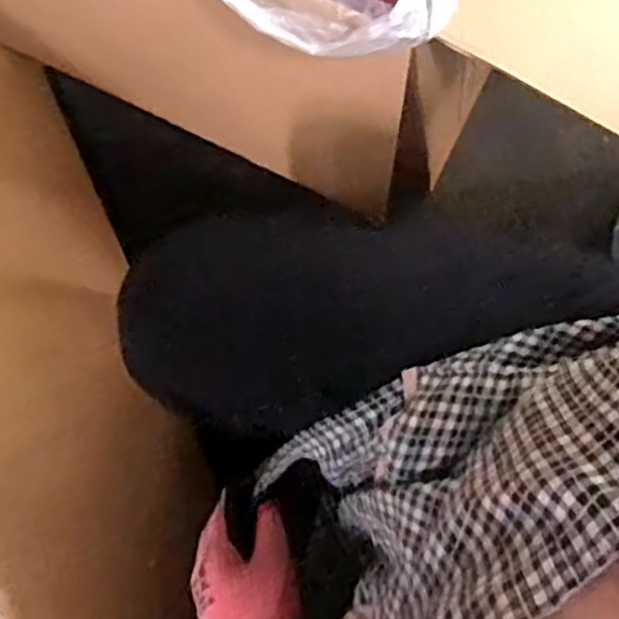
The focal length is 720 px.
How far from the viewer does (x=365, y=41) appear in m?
0.419

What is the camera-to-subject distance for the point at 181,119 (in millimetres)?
706

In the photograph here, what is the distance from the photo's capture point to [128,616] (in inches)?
23.56

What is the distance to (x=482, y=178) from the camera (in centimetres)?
88.1

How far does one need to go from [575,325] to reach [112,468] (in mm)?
409

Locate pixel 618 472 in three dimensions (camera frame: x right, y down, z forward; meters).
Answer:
(0.103, 0.052, 0.237)

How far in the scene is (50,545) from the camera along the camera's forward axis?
22.66 inches

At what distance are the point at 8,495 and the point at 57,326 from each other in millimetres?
138

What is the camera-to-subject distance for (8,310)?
0.623m

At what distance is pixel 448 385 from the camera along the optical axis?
381 millimetres

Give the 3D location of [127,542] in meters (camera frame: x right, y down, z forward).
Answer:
(-0.124, 0.160, 0.624)

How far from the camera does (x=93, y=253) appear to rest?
0.713 meters

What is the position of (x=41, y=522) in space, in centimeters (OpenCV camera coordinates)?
(-17.0, 13.2, 57.7)

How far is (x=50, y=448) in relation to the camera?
60.5 cm
